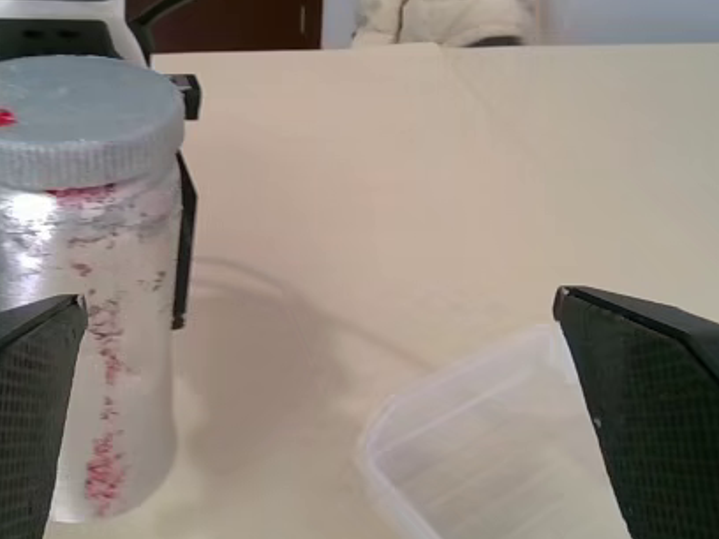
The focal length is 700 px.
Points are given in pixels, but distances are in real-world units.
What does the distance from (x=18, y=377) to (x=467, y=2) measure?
1057 millimetres

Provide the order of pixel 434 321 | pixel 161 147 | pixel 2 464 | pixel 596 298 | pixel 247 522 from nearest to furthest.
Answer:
pixel 2 464 → pixel 596 298 → pixel 161 147 → pixel 247 522 → pixel 434 321

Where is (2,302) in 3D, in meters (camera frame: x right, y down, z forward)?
(-0.076, 0.007, 0.140)

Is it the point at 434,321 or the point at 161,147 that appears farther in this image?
the point at 434,321

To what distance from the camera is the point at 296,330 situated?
0.35m

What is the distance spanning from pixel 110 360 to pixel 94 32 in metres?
0.10

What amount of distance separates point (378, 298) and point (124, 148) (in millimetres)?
257

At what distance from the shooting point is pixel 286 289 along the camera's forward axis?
37.3cm

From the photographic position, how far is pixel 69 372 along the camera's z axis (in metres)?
0.09

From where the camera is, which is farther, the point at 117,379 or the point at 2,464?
the point at 117,379

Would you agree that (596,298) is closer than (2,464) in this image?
No

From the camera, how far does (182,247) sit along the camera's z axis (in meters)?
0.18

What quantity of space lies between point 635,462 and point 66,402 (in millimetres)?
73

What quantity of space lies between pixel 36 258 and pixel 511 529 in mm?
206

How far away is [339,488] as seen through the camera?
0.897ft

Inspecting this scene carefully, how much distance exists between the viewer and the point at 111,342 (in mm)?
149

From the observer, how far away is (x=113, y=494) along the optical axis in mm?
173

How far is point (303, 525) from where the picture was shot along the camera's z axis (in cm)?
26.1

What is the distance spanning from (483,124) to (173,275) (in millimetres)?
450

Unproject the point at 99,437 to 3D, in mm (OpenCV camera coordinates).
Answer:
(-62, 40, 160)

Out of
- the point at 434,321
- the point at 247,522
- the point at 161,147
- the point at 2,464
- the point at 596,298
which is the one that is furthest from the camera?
the point at 434,321

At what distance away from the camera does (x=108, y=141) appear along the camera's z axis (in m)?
0.12

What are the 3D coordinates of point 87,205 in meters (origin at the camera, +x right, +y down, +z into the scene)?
(-0.053, -0.013, 0.129)
